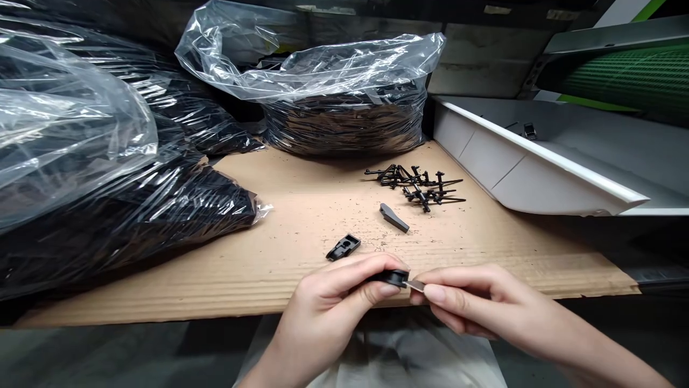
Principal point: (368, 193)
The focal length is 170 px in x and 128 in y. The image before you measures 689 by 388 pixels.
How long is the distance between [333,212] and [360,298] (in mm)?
141

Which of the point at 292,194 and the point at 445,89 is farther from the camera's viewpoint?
the point at 445,89

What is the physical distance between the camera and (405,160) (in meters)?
0.36

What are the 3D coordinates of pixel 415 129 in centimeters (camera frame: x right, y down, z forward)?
(8.8, -15.9, 32.2)

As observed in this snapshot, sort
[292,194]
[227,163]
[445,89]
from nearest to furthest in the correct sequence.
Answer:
[292,194]
[227,163]
[445,89]

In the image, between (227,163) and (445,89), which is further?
(445,89)

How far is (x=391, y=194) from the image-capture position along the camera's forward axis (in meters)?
0.27

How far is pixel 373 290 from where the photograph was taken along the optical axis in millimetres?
120

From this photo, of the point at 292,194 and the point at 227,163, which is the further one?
the point at 227,163

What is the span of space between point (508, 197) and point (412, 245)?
16.7cm

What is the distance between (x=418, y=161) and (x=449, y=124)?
0.14 metres

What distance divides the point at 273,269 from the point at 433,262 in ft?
0.55

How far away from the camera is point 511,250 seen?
202 mm

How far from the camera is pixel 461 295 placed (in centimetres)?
11.6

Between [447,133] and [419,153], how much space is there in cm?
8.5

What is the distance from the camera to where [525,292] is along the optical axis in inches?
4.28

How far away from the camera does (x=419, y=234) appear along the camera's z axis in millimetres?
215

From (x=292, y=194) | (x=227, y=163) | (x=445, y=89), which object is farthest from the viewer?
(x=445, y=89)

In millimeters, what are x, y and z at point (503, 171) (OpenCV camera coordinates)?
(197, -43, 249)

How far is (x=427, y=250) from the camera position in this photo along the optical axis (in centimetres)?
19.7

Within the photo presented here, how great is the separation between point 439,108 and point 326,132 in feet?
1.05

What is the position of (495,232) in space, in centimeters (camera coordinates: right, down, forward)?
(16.5, 6.7, 22.2)

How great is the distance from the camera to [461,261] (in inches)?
7.47
